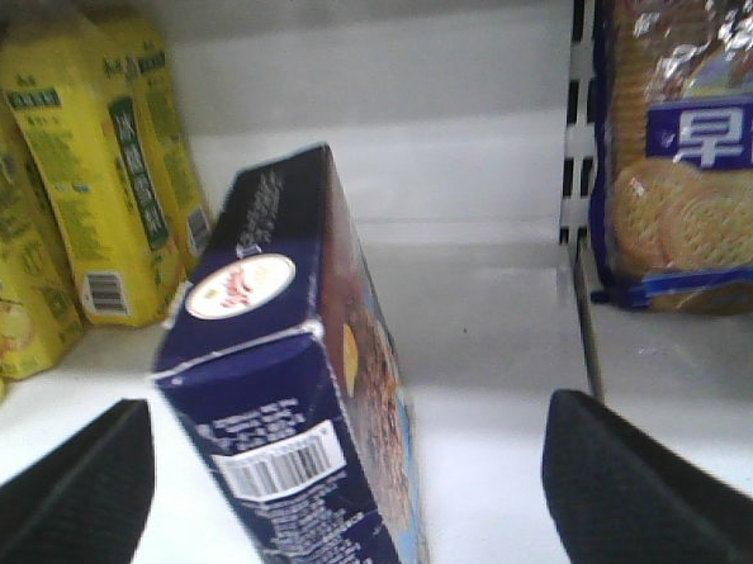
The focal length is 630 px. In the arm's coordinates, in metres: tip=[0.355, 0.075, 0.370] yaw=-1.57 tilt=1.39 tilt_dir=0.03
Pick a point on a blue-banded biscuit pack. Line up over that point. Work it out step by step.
Blue-banded biscuit pack: at (677, 152)
Going straight down, the gripper lands: below the picture
Offset right in the picture: about 0.157 m
Offset up in the picture: about 0.208 m
Picture right, in the arm's axes = (cos(yaw), sin(yaw)) = (cos(-1.57), sin(-1.57)) = (0.001, -1.000)
Picture up, in the arm's axes = (-sin(yaw), cos(yaw)) = (1.000, 0.001)
Move = offset right * picture right + offset up * picture up = 0.157 * (0.001, -1.000) + 0.208 * (1.000, 0.001) = (0.208, -0.157) m
New position = tip + move = (0.355, 0.075) + (0.208, -0.157) = (0.563, -0.082) m
Length of the move = sqrt(0.208^2 + (-0.157)^2) = 0.261 m
Lined up to begin with (within 0.02 m)? 0.261 >= 0.02, so no
